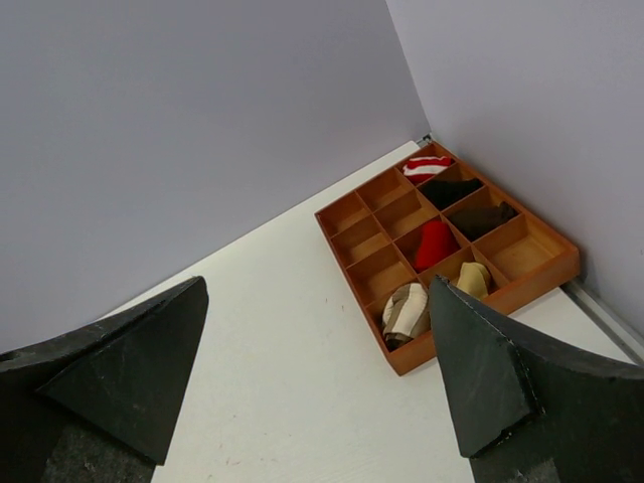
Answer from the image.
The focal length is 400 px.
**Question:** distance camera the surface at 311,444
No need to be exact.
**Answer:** 497 millimeters.

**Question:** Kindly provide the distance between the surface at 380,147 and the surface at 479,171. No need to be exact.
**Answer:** Approximately 234 millimeters.

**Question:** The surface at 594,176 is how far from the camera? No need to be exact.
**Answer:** 382 millimeters, roughly.

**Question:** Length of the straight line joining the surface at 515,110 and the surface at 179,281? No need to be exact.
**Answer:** The distance is about 733 millimeters.

